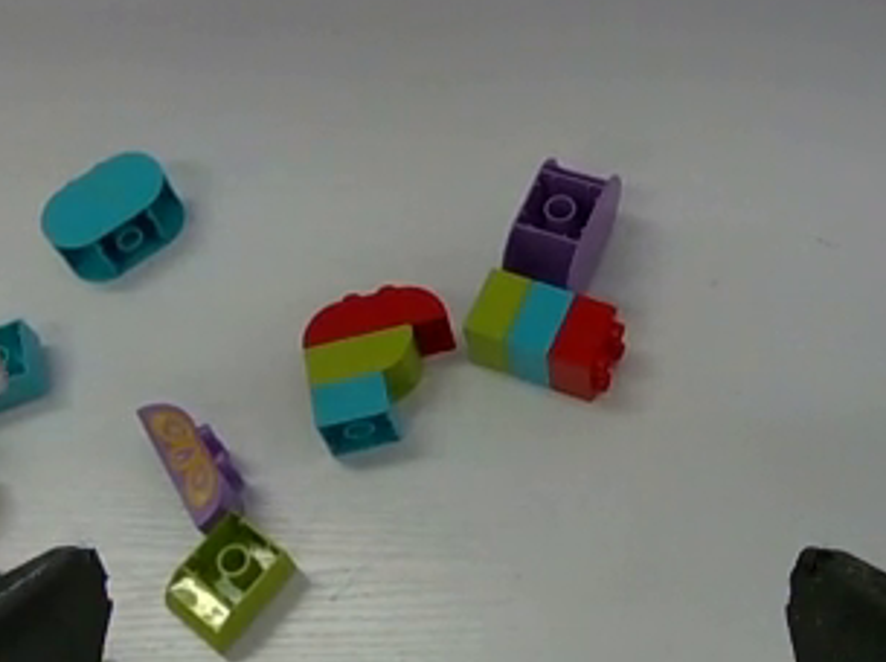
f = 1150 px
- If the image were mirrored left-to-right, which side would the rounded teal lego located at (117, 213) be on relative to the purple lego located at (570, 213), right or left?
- right
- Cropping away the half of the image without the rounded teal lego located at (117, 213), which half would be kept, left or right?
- left
